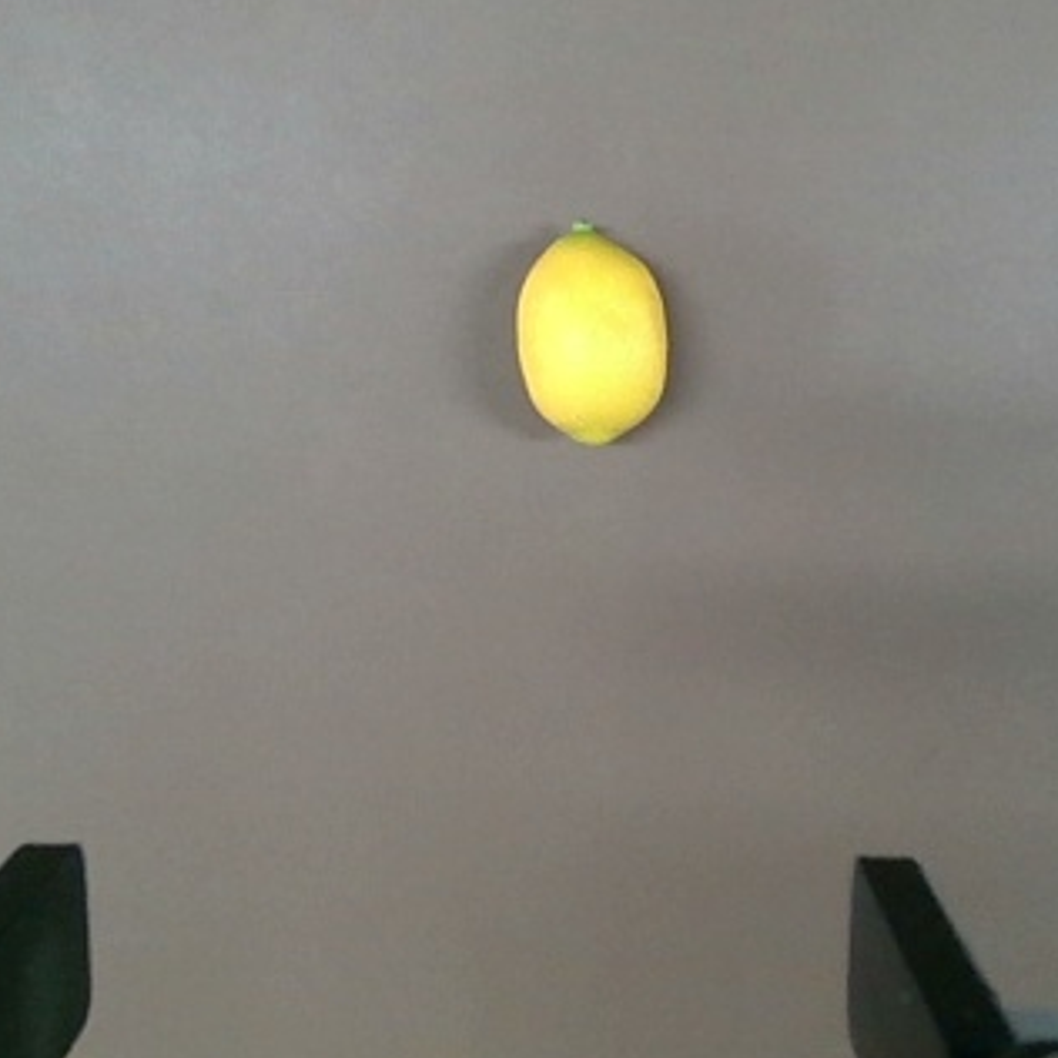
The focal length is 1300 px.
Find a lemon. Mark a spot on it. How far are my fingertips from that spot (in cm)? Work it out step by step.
Where the fingertips would meet: pixel (471, 920), depth ≈ 16.4 cm
Lemon: pixel (590, 299), depth ≈ 52.4 cm
Forward = object depth - fingertip depth = 52.4 - 16.4 = 36.0 cm
Right of the fingertips ≈ 2.6 cm
Down from the fingertips ≈ -11.5 cm
Distance = √(forward² + right² + down²) = √(36.0² + 2.6² + (-11.5)²) = 37.9 cm
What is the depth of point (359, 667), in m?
0.596
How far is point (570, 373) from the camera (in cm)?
52.7
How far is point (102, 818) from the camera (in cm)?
60.1
